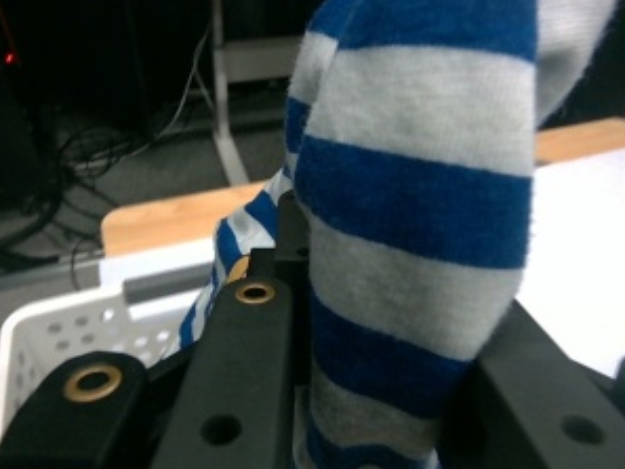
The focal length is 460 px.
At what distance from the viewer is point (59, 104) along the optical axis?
1799mm

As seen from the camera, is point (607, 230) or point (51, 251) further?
point (51, 251)

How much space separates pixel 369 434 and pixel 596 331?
1.275ft

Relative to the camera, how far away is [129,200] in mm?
1586

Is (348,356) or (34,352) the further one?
(34,352)

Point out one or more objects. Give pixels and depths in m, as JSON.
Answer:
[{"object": "striped cloth", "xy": [405, 228], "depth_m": 0.056}]

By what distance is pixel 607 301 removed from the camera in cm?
41.0

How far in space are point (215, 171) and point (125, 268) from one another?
1.385 m

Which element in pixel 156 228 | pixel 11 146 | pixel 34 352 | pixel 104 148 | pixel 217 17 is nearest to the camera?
pixel 34 352

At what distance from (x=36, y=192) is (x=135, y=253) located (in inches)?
51.16

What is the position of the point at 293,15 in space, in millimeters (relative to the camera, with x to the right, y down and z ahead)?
(-82, -948, 1983)

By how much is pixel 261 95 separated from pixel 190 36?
0.547 metres

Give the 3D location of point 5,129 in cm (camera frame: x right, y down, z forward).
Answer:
(-90.6, -31.0, 132.6)

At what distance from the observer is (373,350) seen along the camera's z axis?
0.216 feet

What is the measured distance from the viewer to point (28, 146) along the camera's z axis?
4.540 feet

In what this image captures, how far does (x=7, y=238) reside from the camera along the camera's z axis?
1.380 m

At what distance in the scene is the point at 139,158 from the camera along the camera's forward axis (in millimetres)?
1793

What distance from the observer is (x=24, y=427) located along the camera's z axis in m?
0.053
